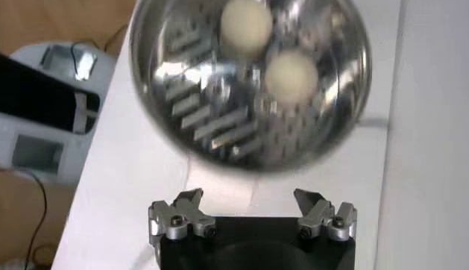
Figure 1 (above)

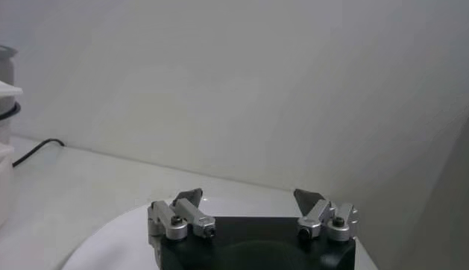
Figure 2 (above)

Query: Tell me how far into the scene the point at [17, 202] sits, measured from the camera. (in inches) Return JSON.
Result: {"estimate_in": 14}
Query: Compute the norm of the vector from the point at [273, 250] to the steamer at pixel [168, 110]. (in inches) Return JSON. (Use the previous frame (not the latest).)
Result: {"estimate_in": 11}
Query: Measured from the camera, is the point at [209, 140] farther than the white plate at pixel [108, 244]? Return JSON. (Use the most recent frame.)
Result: {"estimate": true}
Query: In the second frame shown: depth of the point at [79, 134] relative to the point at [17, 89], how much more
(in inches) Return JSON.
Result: {"estimate_in": 14}
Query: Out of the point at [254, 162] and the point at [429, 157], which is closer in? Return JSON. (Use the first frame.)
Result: {"estimate": "point at [254, 162]"}
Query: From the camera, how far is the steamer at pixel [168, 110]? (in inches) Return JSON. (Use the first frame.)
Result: {"estimate_in": 13}
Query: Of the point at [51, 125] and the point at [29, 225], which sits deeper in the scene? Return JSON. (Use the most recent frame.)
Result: {"estimate": "point at [51, 125]"}
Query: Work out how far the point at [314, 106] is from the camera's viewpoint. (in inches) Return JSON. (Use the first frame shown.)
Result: {"estimate_in": 14}
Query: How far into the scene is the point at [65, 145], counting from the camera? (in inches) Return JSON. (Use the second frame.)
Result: {"estimate_in": 23}
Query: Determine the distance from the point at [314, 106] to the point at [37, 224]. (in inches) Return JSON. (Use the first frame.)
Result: {"estimate_in": 53}
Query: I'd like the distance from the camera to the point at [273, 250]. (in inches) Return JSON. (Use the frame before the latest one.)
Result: {"estimate_in": 4}
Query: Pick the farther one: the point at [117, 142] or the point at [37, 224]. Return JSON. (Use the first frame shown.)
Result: {"estimate": "point at [37, 224]"}
